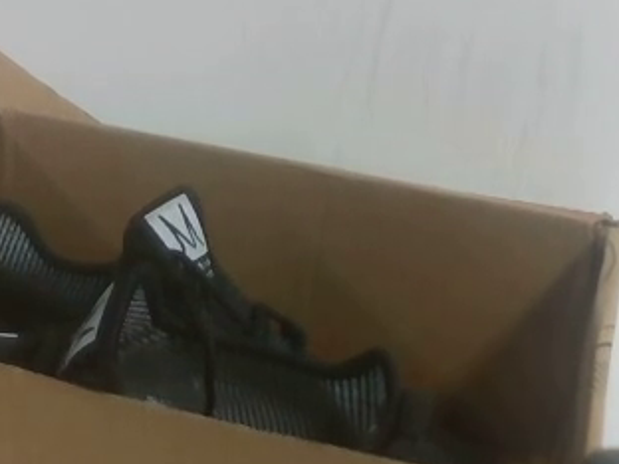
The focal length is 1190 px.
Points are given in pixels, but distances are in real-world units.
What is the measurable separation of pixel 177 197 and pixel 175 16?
320 millimetres

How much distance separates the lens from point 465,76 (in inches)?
30.26

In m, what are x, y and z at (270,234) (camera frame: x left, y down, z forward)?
(0.019, 0.001, 0.580)

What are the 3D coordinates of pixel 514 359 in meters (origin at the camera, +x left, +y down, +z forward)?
(-0.096, 0.060, 0.569)

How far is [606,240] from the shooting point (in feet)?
1.703

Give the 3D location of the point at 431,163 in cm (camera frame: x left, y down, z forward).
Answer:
(-8.0, -4.5, 80.0)

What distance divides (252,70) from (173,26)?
2.41 inches

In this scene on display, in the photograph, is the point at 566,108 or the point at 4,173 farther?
the point at 566,108

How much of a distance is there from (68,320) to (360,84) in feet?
1.098

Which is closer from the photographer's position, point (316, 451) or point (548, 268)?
point (316, 451)

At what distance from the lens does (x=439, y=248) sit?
560mm

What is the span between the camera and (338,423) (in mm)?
409

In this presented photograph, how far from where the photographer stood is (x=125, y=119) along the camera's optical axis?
0.847m

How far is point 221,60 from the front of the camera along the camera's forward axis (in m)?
0.808

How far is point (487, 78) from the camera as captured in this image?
0.766 meters

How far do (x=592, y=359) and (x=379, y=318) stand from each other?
0.581 ft

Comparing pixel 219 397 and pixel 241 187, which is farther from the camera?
pixel 241 187

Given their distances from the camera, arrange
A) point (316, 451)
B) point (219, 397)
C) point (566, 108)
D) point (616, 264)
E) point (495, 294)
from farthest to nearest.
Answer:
point (566, 108), point (495, 294), point (616, 264), point (219, 397), point (316, 451)

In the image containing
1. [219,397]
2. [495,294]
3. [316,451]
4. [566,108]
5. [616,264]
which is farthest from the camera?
[566,108]

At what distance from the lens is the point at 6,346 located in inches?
18.32

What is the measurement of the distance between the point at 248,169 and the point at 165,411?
0.701 ft

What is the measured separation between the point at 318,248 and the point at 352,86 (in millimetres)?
239

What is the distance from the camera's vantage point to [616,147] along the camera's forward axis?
0.763 metres
